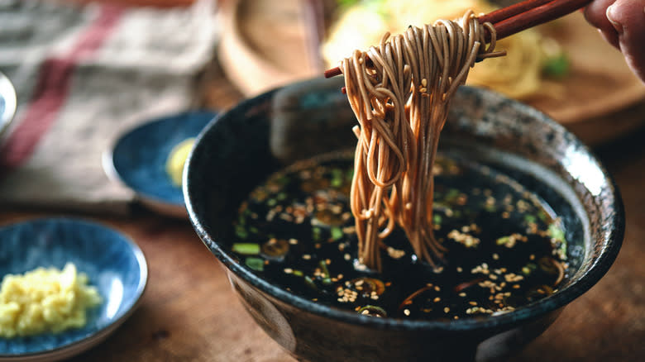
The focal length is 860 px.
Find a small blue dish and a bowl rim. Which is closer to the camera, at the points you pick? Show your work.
Small blue dish: at (152, 159), depth ≈ 45.9 cm
Bowl rim: at (420, 326), depth ≈ 26.2 cm
Comparison: 26.2 < 45.9
Answer: bowl rim
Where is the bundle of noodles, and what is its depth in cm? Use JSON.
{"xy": [404, 127], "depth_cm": 30.5}
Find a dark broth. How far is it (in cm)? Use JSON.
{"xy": [406, 286], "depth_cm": 32.3}
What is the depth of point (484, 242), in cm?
34.7
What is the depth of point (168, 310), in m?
0.37
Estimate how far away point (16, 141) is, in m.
0.48
